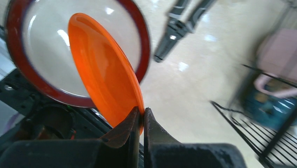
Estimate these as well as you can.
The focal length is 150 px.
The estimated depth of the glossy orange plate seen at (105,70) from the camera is 16.8 cm.
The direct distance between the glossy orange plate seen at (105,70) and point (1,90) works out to 20.5 cm.
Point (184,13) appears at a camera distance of 24.9 cm.
